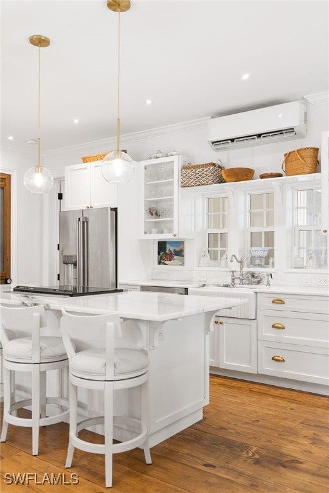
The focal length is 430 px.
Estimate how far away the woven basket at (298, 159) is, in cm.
410.2
